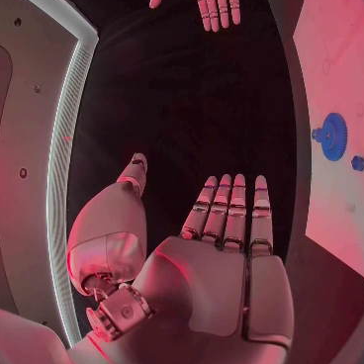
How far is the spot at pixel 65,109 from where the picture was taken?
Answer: Estimated at 92.6 centimeters.
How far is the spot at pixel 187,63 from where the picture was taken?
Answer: Estimated at 64.2 centimeters.
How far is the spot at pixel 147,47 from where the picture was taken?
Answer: Estimated at 74.4 centimeters.
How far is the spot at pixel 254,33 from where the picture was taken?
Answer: Estimated at 48.4 centimeters.
